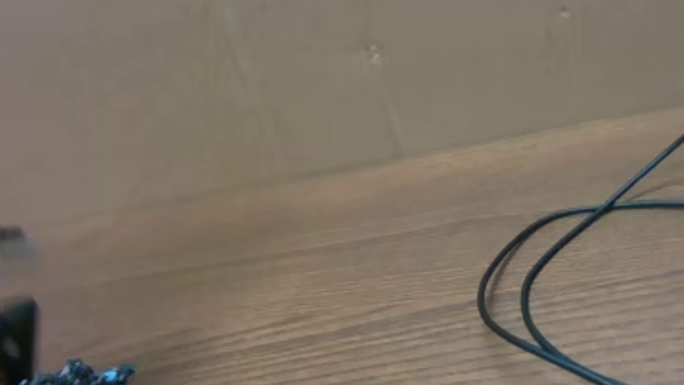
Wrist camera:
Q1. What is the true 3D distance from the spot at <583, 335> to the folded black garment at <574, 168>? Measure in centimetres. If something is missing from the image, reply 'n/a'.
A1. n/a

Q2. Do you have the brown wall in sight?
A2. yep

